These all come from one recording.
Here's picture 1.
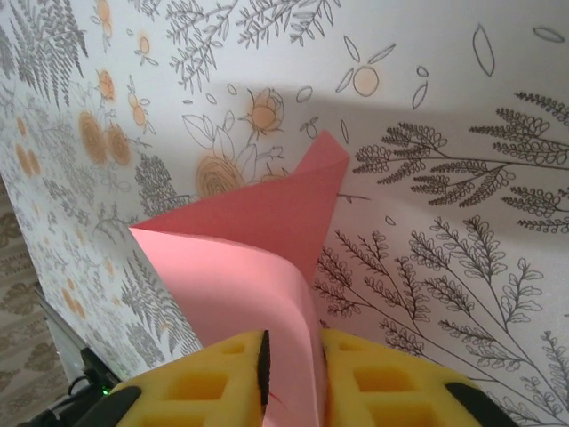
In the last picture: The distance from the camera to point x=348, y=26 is 11 centimetres.
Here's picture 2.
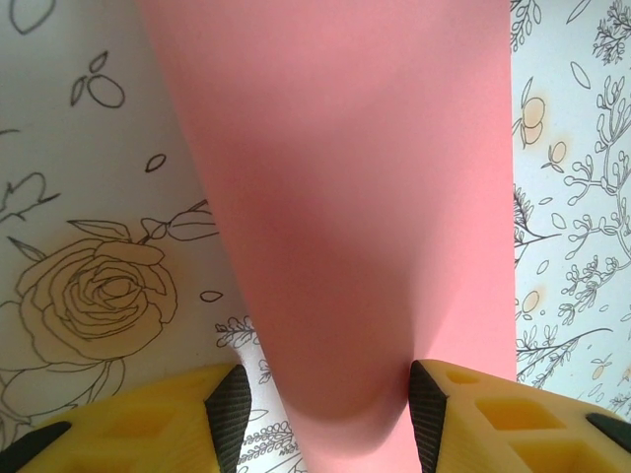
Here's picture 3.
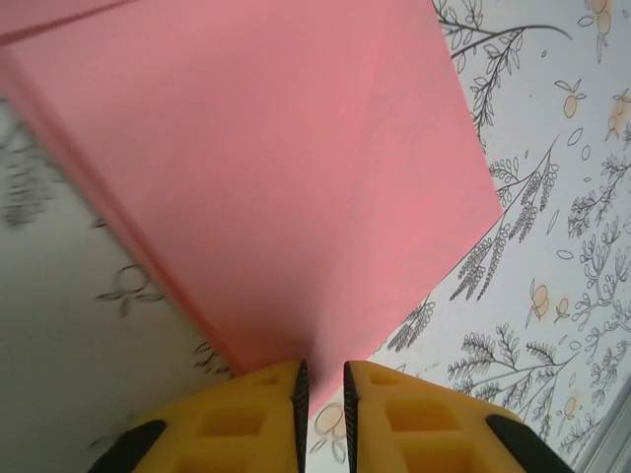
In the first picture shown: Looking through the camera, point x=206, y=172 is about 19 centimetres away.
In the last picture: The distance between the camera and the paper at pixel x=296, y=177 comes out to 9 centimetres.
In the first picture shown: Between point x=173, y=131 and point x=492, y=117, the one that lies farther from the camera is point x=173, y=131.
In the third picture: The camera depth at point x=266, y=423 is 6 centimetres.
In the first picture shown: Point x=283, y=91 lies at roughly 14 centimetres from the camera.
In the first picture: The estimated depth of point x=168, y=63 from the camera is 18 centimetres.
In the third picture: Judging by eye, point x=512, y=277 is 14 centimetres from the camera.
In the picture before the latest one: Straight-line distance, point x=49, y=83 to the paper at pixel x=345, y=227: 6 centimetres.
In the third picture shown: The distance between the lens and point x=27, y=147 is 6 centimetres.
